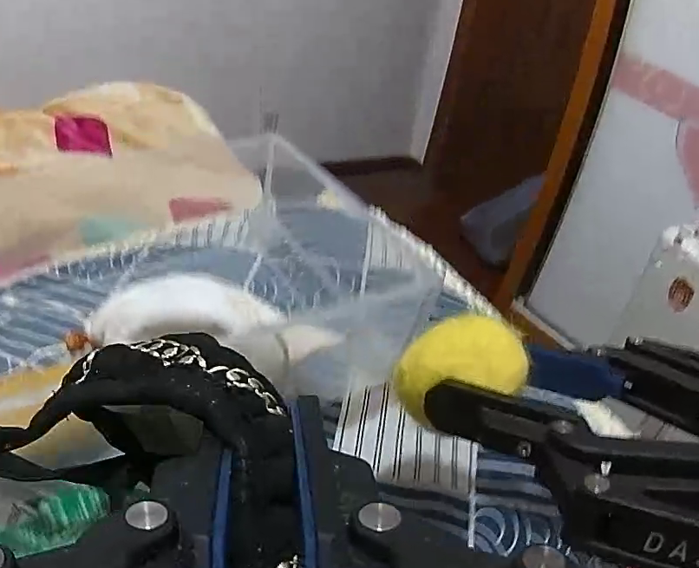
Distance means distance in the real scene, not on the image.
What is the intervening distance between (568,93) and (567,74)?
0.246 feet

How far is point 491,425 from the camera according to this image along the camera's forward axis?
0.156 meters

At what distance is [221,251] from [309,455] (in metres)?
0.282

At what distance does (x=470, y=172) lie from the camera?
2325 millimetres

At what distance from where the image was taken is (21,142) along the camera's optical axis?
60.9 centimetres

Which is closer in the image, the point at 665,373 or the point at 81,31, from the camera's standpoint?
the point at 665,373

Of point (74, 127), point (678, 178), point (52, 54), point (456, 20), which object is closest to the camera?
point (74, 127)

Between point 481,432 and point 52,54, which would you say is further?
point 52,54

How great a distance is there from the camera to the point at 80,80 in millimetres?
1341

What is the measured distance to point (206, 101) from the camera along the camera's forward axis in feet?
5.521

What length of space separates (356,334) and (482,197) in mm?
2184

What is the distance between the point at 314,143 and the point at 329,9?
1.824 ft

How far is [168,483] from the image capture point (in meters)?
0.082

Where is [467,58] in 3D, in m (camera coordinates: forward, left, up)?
(2.179, -0.546, 0.984)

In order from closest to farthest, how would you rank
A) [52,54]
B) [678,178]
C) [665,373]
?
[665,373] → [678,178] → [52,54]

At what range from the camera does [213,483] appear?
8.3cm

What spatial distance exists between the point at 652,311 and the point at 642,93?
64.1 centimetres

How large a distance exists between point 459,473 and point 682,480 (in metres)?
0.145

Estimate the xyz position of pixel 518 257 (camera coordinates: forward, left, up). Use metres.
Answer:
(1.499, -0.493, 0.076)

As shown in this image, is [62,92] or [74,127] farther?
[62,92]

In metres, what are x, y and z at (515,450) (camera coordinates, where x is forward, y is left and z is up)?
(0.150, -0.051, -0.049)

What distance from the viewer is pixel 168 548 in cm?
6.9

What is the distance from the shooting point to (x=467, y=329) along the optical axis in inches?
7.49
